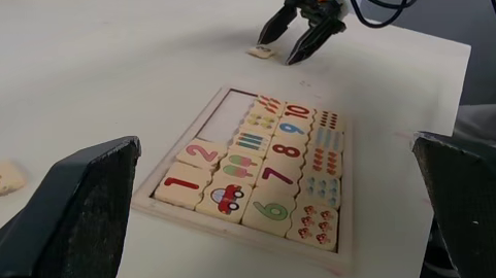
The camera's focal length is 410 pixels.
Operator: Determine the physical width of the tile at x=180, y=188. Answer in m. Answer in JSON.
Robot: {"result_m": 0.027}
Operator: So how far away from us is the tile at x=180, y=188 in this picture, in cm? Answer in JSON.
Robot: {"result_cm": 25.7}
